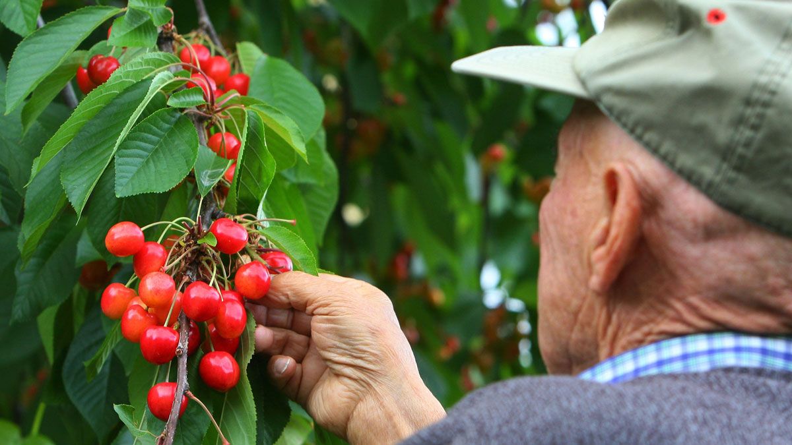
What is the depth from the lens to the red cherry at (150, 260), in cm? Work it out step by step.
Edges: (148, 241), (148, 273)
True size parallel to the image plane ≈ 1.9 cm
Size in pixels = 273 - 241 = 32 px
Focal length ≈ 2570 px
Depth = focal length × true size / size in pixels = 2570 × 1.9 / 32 = 152.6 cm
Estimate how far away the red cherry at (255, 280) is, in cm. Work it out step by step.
Edges: (252, 261), (252, 300)
True size parallel to the image plane ≈ 2.4 cm
Size in pixels = 300 - 261 = 39 px
Depth = focal length × true size / size in pixels = 2570 × 2.4 / 39 = 158.2 cm
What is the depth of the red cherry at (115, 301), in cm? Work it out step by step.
Edges: (125, 285), (105, 315)
True size parallel to the image plane ≈ 2.2 cm
Size in pixels = √((125 - 105)² + (315 - 285)²) = 36 px
Depth = focal length × true size / size in pixels = 2570 × 2.2 / 36 = 157.1 cm
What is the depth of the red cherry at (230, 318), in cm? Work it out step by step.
Edges: (230, 298), (230, 339)
True size parallel to the image plane ≈ 2.4 cm
Size in pixels = 339 - 298 = 41 px
Depth = focal length × true size / size in pixels = 2570 × 2.4 / 41 = 150.4 cm
